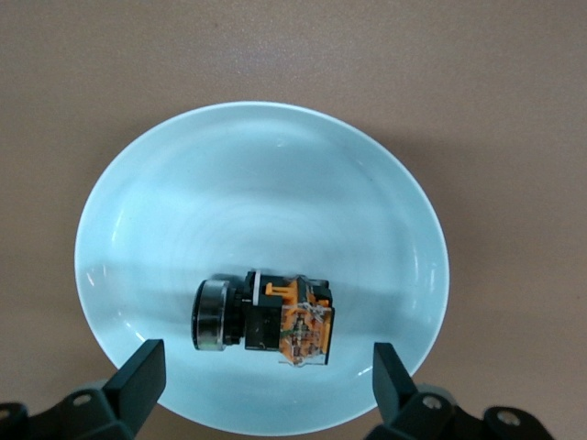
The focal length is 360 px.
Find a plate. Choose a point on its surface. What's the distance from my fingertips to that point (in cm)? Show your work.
Where the fingertips would meet: pixel (272, 350), depth ≈ 16.4 cm
Plate: pixel (257, 174), depth ≈ 17.5 cm
Forward = object depth - fingertip depth = 17.5 - 16.4 = 1.1 cm
Right of the fingertips ≈ -0.8 cm
Down from the fingertips ≈ -8.3 cm
Distance = √(forward² + right² + down²) = √(1.1² + (-0.8)² + (-8.3)²) = 8.4 cm
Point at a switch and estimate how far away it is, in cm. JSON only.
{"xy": [267, 315], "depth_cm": 16.5}
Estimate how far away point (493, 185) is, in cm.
17.4
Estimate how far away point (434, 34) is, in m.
0.15
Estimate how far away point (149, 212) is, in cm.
18.3
